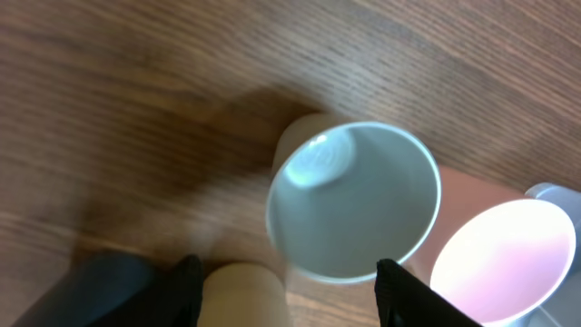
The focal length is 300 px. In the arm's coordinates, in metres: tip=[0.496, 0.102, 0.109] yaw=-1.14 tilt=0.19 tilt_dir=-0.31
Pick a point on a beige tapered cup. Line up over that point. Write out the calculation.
Beige tapered cup: at (245, 300)
Going straight down, the gripper lands at: (268, 161)
Offset right in the picture ≈ -0.018 m
Offset up in the picture ≈ -0.083 m
Picture right, in the arm's axes = (cos(yaw), sin(yaw)) = (cos(-1.14), sin(-1.14)) = (0.418, -0.909)
Picture up, in the arm's axes = (-sin(yaw), cos(yaw)) = (0.909, 0.418)
Move = offset right · picture right + offset up · picture up = -0.018 · (0.418, -0.909) + (-0.083) · (0.909, 0.418) = (-0.083, -0.018) m
Target = tip + move = (0.496, 0.102) + (-0.083, -0.018) = (0.413, 0.084) m
Distance to move = √((-0.083)² + (-0.018)²) = 0.085 m
Lined up before the move (within 0.02 m)? 0.085 ≥ 0.02, so no
